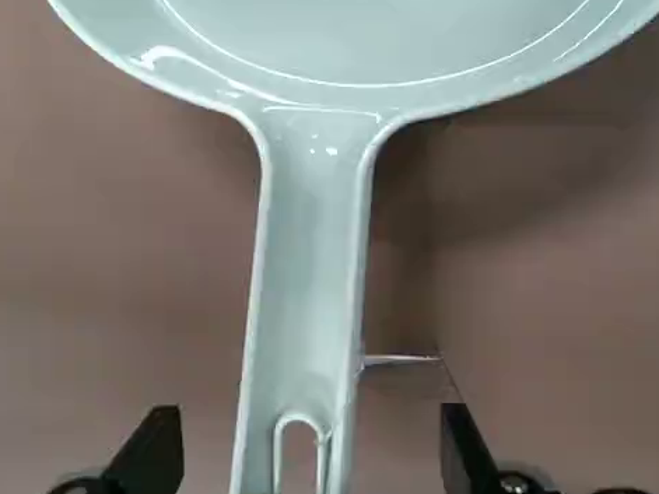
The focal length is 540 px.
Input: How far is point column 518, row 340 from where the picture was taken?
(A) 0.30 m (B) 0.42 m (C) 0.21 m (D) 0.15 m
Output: C
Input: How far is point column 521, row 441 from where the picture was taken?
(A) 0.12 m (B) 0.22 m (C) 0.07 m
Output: B
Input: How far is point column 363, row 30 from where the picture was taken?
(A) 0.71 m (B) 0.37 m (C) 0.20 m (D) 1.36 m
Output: C
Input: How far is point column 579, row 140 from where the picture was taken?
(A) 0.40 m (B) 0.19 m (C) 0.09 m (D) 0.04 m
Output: B
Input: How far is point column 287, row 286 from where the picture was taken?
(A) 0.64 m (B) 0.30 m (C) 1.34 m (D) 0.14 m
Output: D
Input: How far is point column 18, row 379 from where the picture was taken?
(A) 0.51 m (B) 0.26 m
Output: B
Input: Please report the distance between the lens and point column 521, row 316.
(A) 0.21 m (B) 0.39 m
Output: A
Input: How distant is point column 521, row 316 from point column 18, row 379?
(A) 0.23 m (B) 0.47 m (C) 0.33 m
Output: A
